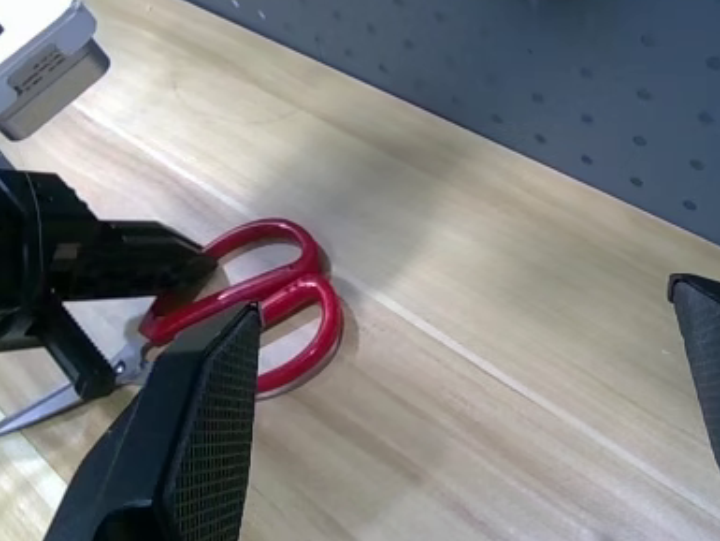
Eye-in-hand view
[request] What distance separates pixel (79, 233) from the camera?
[reply] 0.284 meters
[request] what depth is pixel (432, 313) at
[reply] 0.309 meters
[request] Using depth, how far is pixel (597, 111) from pixel (83, 60)?
[reply] 0.186 meters
[request] what depth is pixel (597, 111) at
[reply] 0.284 meters
[request] Need depth of pixel (554, 453) from the camera.
[reply] 0.264 meters
[request] nearer the camera? pixel (195, 161) or pixel (143, 450)
[reply] Pixel (143, 450)
[request] Quick one: depth of pixel (83, 60)?
[reply] 0.244 meters
